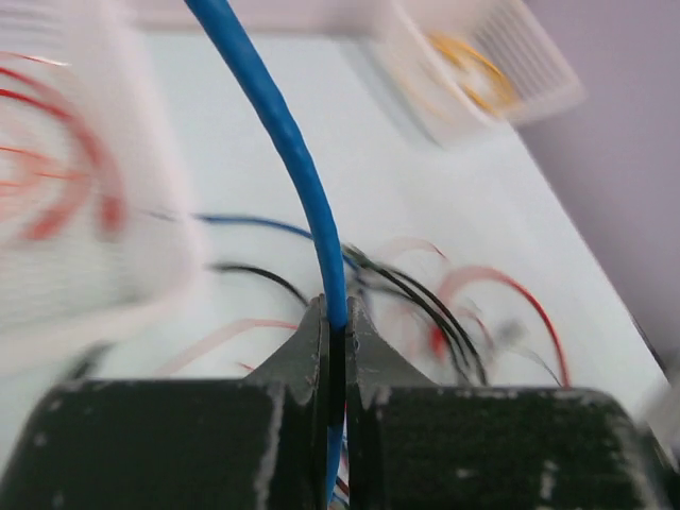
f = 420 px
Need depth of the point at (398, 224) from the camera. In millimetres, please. around 540 millimetres
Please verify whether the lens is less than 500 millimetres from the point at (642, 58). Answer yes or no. no
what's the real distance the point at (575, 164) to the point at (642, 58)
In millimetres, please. around 189 millimetres
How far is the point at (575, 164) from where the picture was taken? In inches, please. around 30.6 inches
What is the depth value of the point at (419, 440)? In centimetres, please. around 3.2 centimetres
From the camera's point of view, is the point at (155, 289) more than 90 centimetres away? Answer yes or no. no
